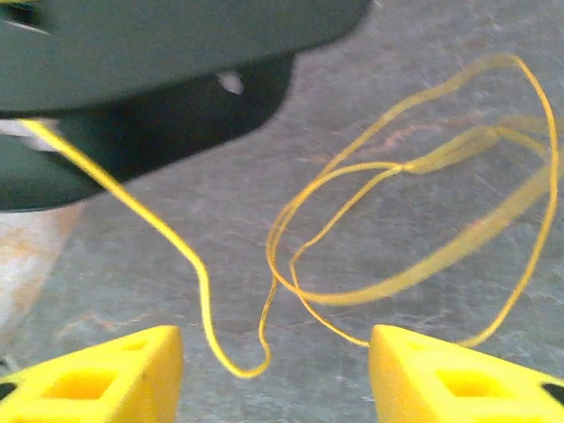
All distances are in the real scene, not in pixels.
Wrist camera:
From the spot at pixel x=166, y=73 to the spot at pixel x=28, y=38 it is 25 mm.
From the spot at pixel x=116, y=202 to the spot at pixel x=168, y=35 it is 523 mm.
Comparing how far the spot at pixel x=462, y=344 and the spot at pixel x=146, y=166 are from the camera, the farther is the spot at pixel x=462, y=344.
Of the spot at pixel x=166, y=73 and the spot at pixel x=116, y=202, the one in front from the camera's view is the spot at pixel x=166, y=73.
